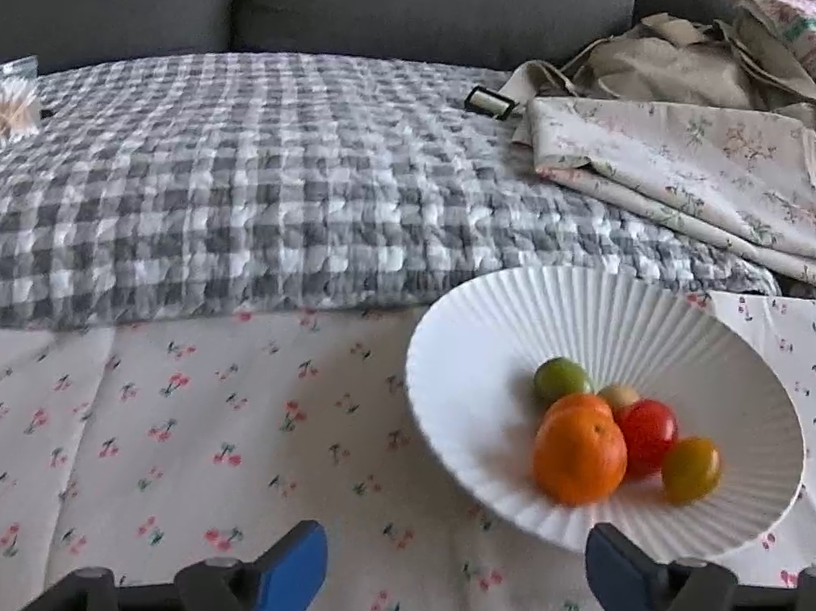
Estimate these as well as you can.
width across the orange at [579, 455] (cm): 4.1
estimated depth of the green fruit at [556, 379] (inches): 12.5
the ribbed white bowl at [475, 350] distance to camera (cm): 33.0
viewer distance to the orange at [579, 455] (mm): 249
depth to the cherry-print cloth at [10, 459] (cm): 25.9
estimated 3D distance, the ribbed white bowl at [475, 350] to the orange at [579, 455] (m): 0.103
